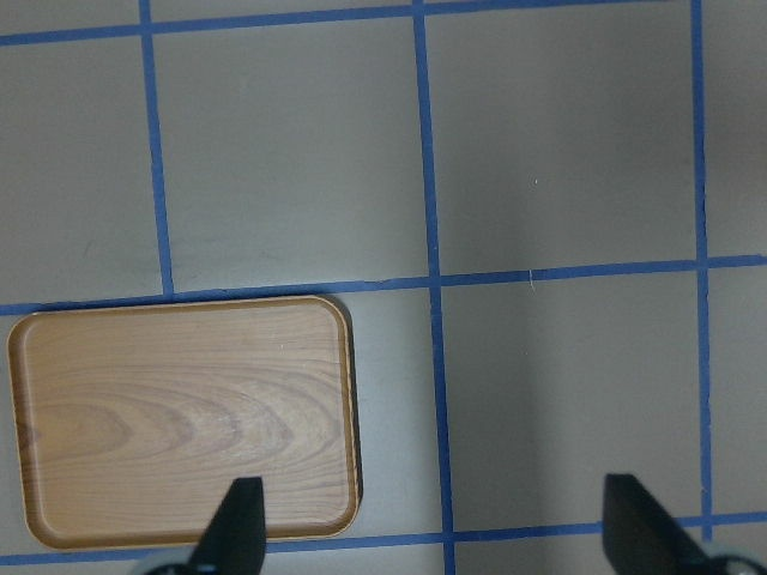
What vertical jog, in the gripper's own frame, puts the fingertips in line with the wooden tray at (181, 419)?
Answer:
It's 3.9 in down in the gripper's frame.
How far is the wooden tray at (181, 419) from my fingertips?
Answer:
The gap is 16.2 in.
